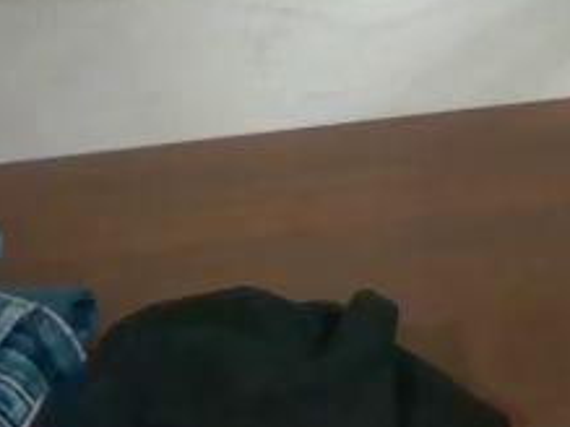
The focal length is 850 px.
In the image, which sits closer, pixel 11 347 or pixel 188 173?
pixel 11 347

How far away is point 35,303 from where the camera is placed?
432 millimetres

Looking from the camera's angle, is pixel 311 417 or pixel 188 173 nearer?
pixel 311 417

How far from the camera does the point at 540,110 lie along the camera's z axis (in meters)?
0.59

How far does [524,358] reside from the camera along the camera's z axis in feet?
1.21

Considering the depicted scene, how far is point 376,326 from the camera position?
328mm

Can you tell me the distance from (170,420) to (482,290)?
176 millimetres

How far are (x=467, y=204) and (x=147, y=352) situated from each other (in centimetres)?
22.6

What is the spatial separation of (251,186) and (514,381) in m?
0.25

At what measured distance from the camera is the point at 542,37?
1.913 ft

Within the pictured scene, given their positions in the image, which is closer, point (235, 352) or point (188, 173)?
point (235, 352)

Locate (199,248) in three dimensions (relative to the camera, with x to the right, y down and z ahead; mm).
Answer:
(-48, 21, 505)

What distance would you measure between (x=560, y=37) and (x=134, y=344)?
0.39 m

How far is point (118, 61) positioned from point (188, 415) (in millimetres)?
357

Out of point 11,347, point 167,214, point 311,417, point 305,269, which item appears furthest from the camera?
point 167,214

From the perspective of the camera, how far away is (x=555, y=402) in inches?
13.37

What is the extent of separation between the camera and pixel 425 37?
1.937 ft

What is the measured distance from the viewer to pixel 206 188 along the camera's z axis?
57.2 centimetres

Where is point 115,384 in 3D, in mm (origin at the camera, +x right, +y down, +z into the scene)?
(-64, 67, 342)

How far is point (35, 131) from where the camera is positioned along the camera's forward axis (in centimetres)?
64.8

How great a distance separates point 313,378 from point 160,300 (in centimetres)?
16.8

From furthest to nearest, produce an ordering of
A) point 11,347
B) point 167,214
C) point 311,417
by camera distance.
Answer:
point 167,214
point 11,347
point 311,417

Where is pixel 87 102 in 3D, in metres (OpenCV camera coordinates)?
(-0.138, -0.079, 0.634)
